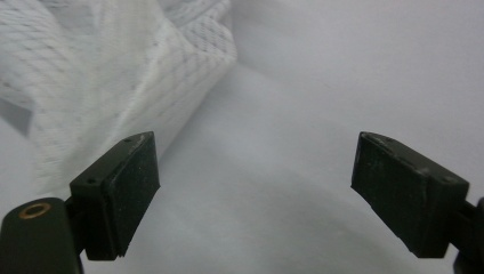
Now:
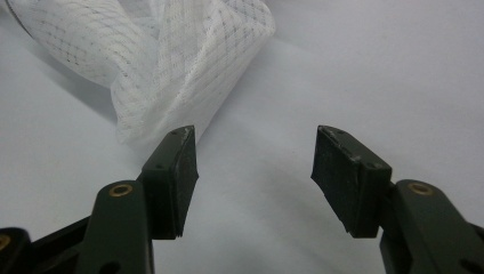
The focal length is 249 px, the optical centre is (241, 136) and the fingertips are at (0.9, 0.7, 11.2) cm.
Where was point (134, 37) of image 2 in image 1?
[62, 64]
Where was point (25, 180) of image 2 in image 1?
out of view
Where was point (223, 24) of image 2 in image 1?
[171, 54]
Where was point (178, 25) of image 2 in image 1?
[112, 55]
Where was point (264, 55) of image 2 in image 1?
[225, 85]
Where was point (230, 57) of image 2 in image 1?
[178, 91]
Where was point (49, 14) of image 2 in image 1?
out of view
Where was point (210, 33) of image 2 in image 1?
[154, 65]
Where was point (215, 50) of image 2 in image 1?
[158, 85]
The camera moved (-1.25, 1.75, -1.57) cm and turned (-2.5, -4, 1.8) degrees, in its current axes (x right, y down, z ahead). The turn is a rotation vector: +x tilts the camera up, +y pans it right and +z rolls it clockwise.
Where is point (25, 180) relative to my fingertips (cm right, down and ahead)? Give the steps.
In image 1: out of view, so can't triangulate
Estimated depth ≈ 16.1 cm
Right of the camera = (x − centre x) × depth ÷ focal length = (25 − 241) × 16.1 ÷ 249 = -14.0 cm
Down from the camera = (y − centre y) × depth ÷ focal length = (180 − 136) × 16.1 ÷ 249 = 2.8 cm
Offset = (right, down, depth) − fingertips = (-14.0, 2.8, 16.1) − (0.9, 0.7, 11.2) = (-14.9, 2.1, 4.9) cm
Between the fingers? no
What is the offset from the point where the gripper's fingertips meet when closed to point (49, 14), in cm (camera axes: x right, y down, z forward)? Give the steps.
In image 1: out of view, so can't triangulate
Estimated depth ≈ 13.8 cm
Right of the camera ≈ -10.7 cm
Down from the camera ≈ -6.9 cm
Offset = (right, down, depth) − fingertips = (-10.7, -6.9, 13.8) − (0.9, 0.7, 11.2) = (-11.6, -7.6, 2.6) cm
Between the fingers? no
